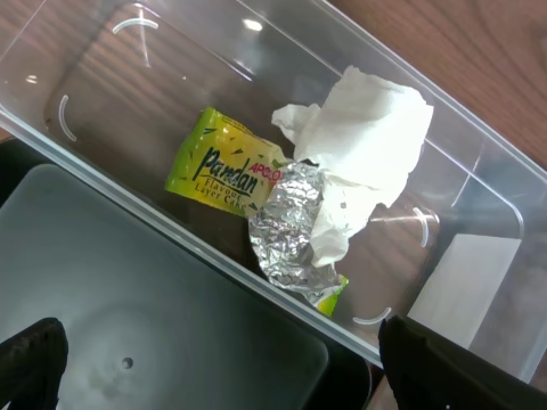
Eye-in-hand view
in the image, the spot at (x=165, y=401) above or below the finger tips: Below.
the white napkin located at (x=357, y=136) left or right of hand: Right.
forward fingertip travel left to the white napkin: 13.0 cm.
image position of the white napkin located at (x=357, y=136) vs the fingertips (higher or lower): Higher.
